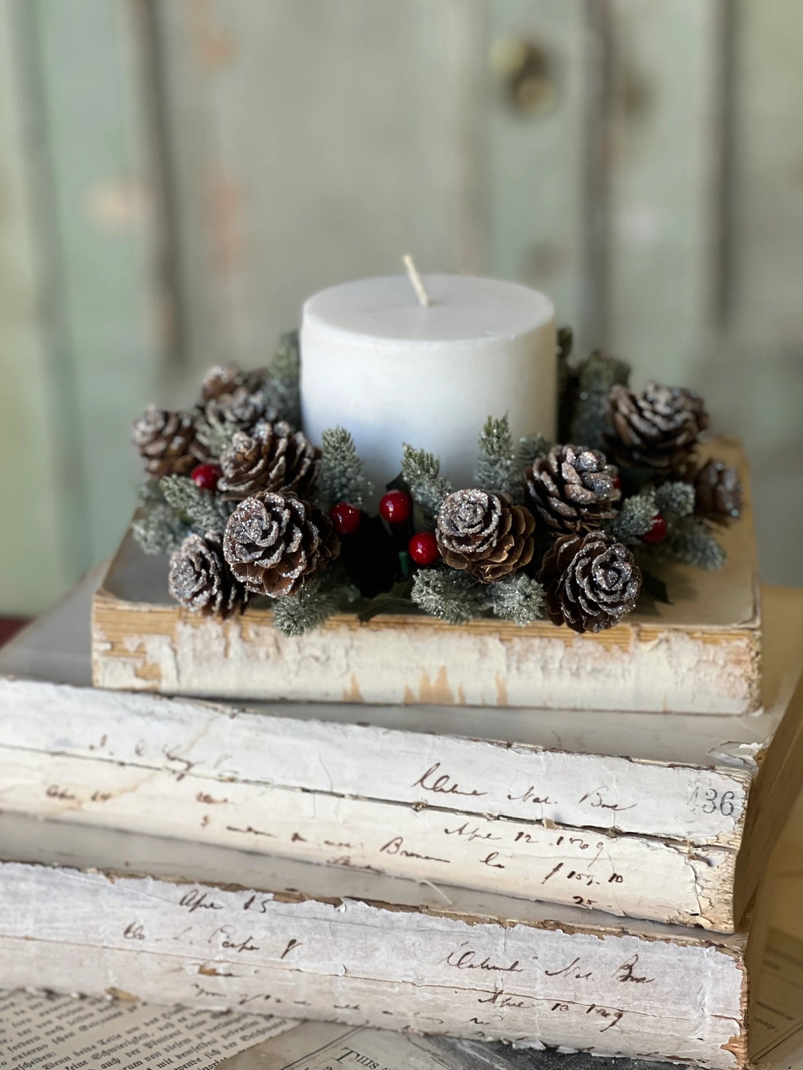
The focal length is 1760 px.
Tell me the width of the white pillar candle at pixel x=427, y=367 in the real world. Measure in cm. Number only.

7.7

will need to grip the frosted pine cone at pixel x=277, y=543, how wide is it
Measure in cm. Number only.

3.2

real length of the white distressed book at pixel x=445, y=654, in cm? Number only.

19.4

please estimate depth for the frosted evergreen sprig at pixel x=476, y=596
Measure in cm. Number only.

50.2

